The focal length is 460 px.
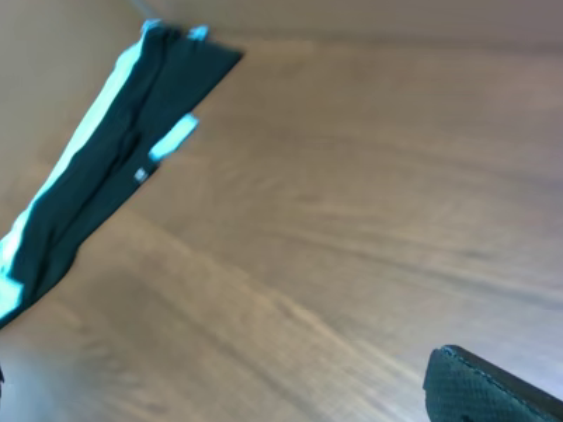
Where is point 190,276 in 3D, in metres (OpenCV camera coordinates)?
(-0.112, 0.081, 0.550)

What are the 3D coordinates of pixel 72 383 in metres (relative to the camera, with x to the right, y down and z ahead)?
(-0.256, 0.213, 0.530)

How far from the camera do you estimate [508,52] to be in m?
0.548

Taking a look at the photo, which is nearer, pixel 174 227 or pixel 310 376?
pixel 310 376

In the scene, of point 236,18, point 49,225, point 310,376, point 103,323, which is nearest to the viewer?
point 310,376

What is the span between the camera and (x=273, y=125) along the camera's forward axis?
641 millimetres

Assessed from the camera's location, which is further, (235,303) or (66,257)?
(66,257)

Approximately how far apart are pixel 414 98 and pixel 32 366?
596 millimetres

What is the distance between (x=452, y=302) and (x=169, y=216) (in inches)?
14.64

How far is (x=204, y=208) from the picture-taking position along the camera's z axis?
60.4 centimetres

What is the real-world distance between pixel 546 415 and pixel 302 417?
1.233 feet

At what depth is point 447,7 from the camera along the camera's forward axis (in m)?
0.546

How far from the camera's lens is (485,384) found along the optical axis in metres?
0.082

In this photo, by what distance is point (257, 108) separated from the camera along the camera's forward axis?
0.675 metres

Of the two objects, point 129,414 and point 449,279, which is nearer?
point 449,279

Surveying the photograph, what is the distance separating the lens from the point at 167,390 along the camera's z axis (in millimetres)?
476

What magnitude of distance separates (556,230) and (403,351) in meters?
0.164

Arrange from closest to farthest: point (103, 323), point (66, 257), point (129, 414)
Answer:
point (129, 414)
point (103, 323)
point (66, 257)

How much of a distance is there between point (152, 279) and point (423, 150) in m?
0.356

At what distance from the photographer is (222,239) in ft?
1.844

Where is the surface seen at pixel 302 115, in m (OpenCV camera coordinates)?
(0.026, -0.130, 0.627)

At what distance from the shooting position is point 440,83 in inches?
22.14

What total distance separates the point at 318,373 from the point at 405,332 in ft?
0.281
